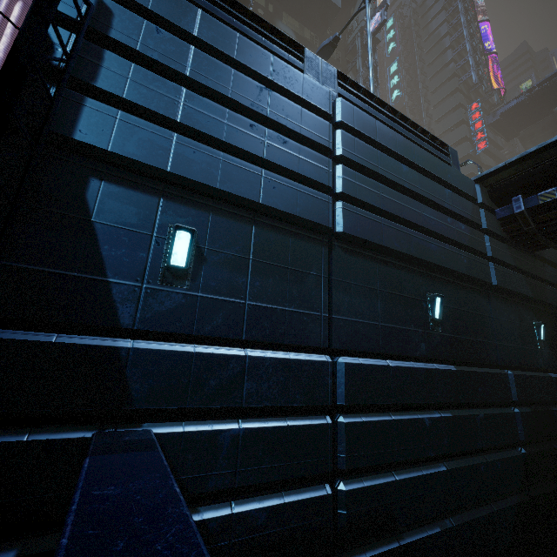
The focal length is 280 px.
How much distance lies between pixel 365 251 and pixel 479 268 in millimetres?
4311

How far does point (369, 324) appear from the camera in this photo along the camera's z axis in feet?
18.5

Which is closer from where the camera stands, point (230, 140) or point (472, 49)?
point (230, 140)

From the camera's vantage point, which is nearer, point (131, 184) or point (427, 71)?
point (131, 184)

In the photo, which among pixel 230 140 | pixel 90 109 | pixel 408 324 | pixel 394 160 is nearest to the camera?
pixel 90 109

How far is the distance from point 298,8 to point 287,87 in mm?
34626

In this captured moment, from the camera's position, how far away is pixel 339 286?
216 inches

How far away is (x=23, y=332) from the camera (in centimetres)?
296

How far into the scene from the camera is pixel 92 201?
3.69m

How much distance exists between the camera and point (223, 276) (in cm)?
434

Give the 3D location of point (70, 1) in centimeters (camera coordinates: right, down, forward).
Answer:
(-294, -392, 394)

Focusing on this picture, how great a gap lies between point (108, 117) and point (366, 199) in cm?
493

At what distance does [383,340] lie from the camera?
5.74 meters

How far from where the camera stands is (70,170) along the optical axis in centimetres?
365

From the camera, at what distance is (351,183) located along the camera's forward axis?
6055 millimetres

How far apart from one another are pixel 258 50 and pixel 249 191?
320 centimetres

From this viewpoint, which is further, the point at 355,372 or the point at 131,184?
the point at 355,372

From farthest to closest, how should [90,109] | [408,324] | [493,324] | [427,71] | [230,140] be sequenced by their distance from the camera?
[427,71], [493,324], [408,324], [230,140], [90,109]

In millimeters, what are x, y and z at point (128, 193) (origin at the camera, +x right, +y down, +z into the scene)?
(-2119, -1198, 3932)

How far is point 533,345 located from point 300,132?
390 inches

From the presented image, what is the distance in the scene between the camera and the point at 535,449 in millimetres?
7305

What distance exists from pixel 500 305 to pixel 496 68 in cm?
5919

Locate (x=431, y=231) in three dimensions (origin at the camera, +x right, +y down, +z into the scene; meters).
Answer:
(3.97, -1.21, 7.24)
